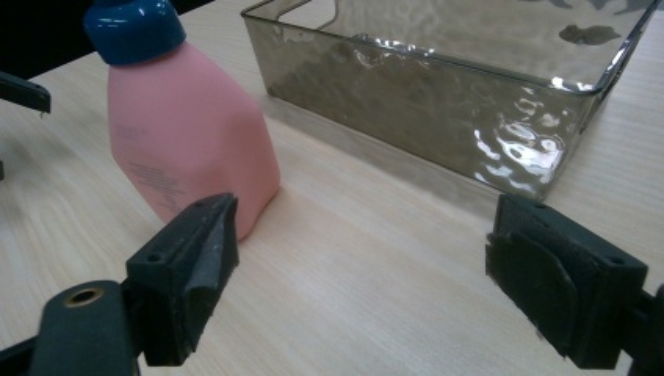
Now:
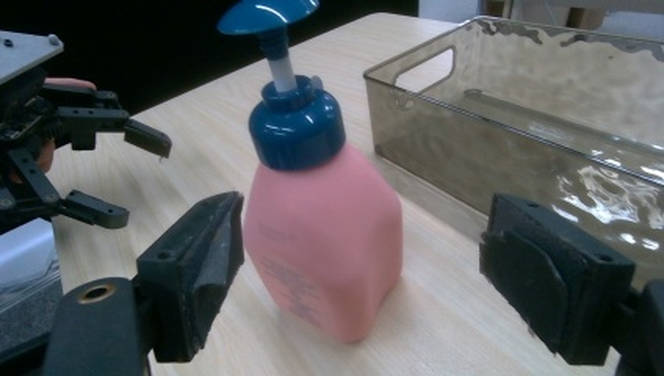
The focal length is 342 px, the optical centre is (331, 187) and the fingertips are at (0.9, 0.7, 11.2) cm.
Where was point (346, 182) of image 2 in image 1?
[189, 77]
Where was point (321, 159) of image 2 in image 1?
[159, 52]
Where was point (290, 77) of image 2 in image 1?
out of view
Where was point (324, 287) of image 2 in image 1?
[185, 177]
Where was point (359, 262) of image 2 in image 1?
[213, 151]
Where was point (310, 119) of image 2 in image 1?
[141, 12]
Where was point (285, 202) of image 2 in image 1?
[132, 98]
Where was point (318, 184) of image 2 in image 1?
[160, 77]
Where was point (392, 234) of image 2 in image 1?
[253, 135]
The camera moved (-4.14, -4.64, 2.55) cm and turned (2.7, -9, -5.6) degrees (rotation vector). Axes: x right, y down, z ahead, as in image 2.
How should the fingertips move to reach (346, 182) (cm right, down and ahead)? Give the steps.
In image 1: (189, 77)
Lens distortion: small
Without the rotation = (189, 77) rotated by (-2.7, 9, 5.6) degrees = (260, 89)
Disparity in y = 89 − 182 = -93 px
Pixels from centre = 89 − 187 = -98 px
Depth = (focal length × move down − pixels from centre × move ahead) / disparity = (342 × (-4.64) − (-98) × 2.55) / (-93) = (-1586.88 − (-249.9)) / (-93) = -1336.98 / (-93) = 14.4 cm
Right of the camera = (x − centre x) × depth / focal length = (346 − 331) × 14.4 / 342 = 0.6 cm
Down from the camera = (y − centre y) × depth / focal length = (182 − 187) × 14.4 / 342 = -0.2 cm
From the fingertips = (right, down, depth) − fingertips = (0.6, -0.2, 14.4) − (0.9, 0.7, 11.2) = (-0.3, -0.9, 3.2) cm
Between the fingers? no
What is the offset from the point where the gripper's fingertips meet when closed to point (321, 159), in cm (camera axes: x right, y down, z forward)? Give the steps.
In image 1: (159, 52)
Lens distortion: small
Without the rotation = (159, 52) rotated by (-2.7, 9, 5.6) degrees = (236, 65)
Disparity in y = 65 − 159 = -94 px
Pixels from centre = 65 − 187 = -122 px
Depth = (focal length × move down − pixels from centre × move ahead) / disparity = (342 × (-4.64) − (-122) × 2.55) / (-94) = (-1586.88 − (-311.1)) / (-94) = -1275.78 / (-94) = 13.6 cm
Right of the camera = (x − centre x) × depth / focal length = (321 − 331) × 13.6 / 342 = -0.4 cm
Down from the camera = (y − centre y) × depth / focal length = (159 − 187) × 13.6 / 342 = -1.1 cm
From the fingertips = (right, down, depth) − fingertips = (-0.4, -1.1, 13.6) − (0.9, 0.7, 11.2) = (-1.3, -1.8, 2.4) cm
Between the fingers? no
